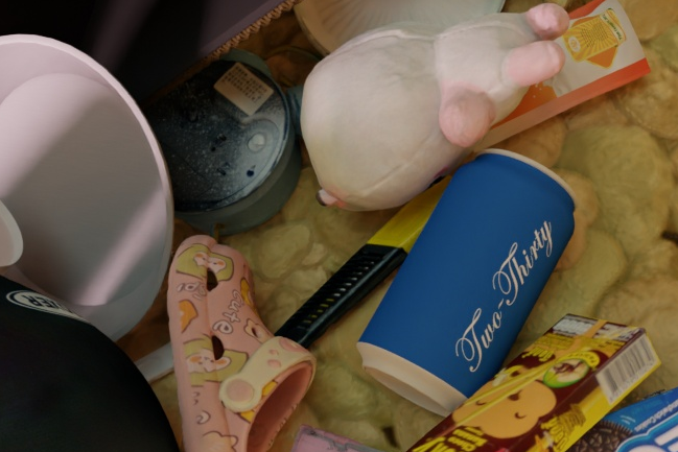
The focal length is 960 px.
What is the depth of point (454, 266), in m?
0.523
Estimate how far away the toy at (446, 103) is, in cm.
58.3
